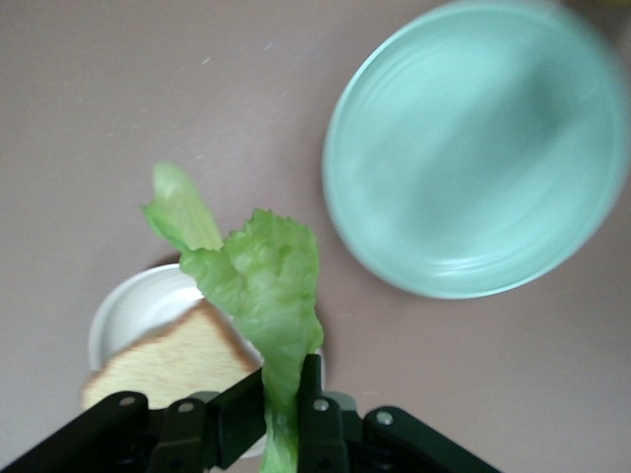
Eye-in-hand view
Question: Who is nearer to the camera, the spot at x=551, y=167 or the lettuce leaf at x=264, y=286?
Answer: The lettuce leaf at x=264, y=286

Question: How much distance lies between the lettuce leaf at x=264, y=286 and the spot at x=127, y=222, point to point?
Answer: About 0.236m

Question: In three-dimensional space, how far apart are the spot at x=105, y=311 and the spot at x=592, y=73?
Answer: About 0.399m

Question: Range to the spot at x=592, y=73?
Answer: About 0.241m

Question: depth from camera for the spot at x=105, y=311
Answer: About 0.320m

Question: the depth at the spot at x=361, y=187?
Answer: About 0.284m

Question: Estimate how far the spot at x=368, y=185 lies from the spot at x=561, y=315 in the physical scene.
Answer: About 0.199m

